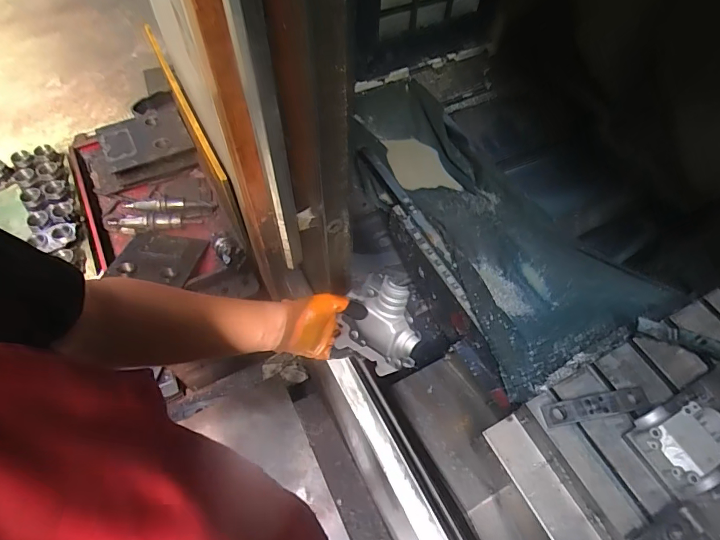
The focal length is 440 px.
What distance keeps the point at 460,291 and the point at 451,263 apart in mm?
82

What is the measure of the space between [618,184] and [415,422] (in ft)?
4.722

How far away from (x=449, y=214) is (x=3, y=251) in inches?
43.50

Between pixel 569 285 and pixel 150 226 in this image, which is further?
pixel 150 226

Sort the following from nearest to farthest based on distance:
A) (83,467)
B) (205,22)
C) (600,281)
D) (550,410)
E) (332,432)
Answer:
(83,467), (205,22), (550,410), (600,281), (332,432)

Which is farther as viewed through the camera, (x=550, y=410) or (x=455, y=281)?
(x=455, y=281)

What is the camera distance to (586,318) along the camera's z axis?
1.060 metres

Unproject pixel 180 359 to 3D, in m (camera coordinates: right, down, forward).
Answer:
(-0.223, 0.111, 0.546)

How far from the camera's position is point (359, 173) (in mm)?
1297

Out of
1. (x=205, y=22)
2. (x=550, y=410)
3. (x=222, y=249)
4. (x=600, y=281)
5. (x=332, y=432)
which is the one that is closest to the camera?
(x=205, y=22)

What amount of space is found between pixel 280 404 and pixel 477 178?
3.185 feet

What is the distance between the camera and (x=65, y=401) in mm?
261

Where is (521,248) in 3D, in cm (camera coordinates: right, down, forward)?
(43.7, -5.8, 119.6)

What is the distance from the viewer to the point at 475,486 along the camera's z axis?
0.984 metres

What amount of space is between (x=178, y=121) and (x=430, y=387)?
113.5cm

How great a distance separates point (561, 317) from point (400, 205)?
0.536 meters

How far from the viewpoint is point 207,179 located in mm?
1438

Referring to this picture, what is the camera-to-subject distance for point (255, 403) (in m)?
1.477

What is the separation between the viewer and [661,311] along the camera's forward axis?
0.983m

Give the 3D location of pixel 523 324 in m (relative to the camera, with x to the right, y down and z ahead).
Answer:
(0.407, 0.135, 1.098)

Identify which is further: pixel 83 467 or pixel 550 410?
pixel 550 410

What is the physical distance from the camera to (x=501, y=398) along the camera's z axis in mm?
1077

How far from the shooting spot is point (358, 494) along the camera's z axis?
52.72 inches
